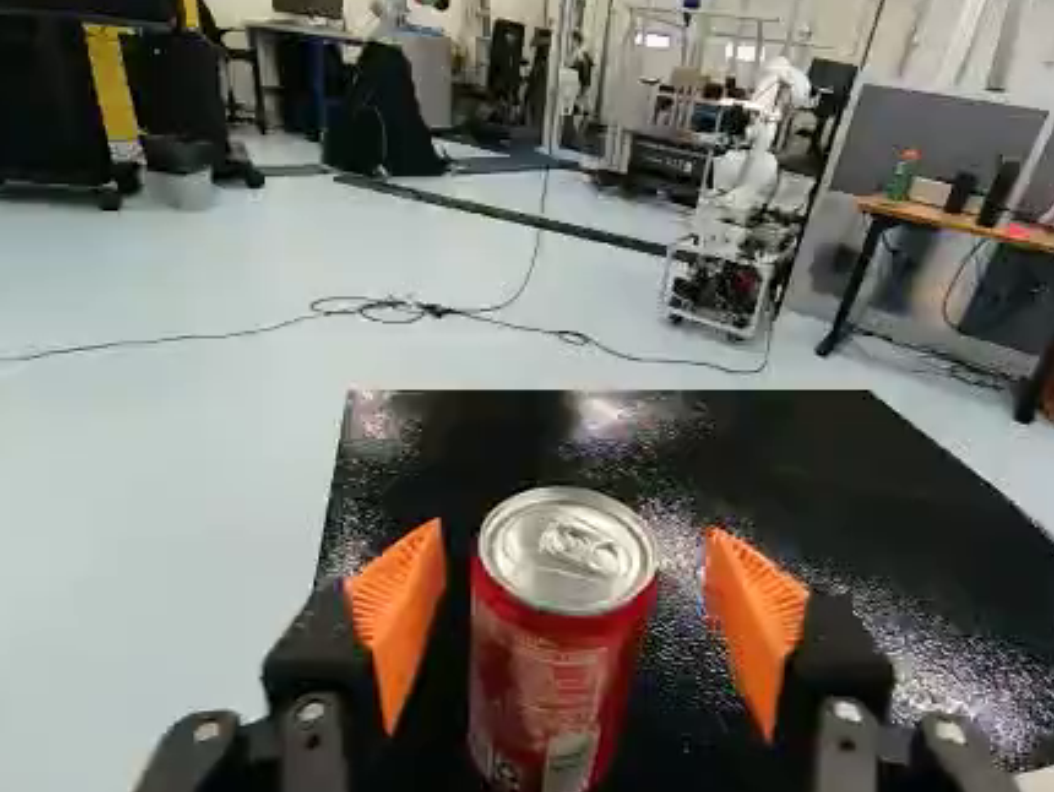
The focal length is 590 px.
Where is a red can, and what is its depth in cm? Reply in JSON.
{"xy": [562, 675], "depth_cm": 20.5}
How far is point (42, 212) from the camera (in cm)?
310.3
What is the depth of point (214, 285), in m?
2.56
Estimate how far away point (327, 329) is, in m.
2.34
